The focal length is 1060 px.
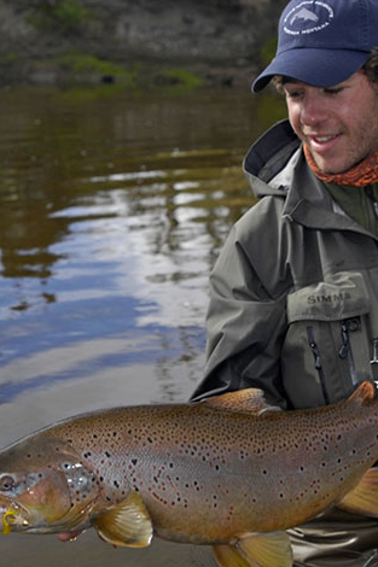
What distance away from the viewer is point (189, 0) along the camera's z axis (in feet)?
102

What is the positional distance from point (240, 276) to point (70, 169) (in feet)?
33.9

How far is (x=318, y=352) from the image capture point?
12.9 feet

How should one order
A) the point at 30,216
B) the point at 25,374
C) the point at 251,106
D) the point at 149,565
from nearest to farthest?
the point at 149,565, the point at 25,374, the point at 30,216, the point at 251,106

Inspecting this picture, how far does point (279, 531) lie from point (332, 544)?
1.02 m

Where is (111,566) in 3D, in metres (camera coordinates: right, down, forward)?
(-0.34, 1.25, 4.68)

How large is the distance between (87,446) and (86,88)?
2524cm

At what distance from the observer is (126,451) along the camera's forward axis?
123 inches

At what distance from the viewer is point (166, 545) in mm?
4854

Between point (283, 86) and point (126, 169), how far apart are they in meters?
10.4

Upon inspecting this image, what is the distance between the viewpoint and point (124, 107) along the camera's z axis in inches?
886

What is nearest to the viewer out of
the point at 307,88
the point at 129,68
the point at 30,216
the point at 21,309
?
the point at 307,88

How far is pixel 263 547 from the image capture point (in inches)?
128

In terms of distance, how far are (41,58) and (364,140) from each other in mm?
27382

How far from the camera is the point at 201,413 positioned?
328 cm

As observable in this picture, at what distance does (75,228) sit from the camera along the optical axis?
10549 millimetres

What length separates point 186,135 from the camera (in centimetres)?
1792

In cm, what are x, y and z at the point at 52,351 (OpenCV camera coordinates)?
(-91, 46, 710)

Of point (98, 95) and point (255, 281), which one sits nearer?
point (255, 281)

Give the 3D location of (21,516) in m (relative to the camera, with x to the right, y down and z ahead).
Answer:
(-0.47, 0.65, 2.95)

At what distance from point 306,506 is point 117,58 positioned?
28.3m

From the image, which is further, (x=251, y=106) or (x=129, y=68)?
(x=129, y=68)

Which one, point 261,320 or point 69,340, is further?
point 69,340
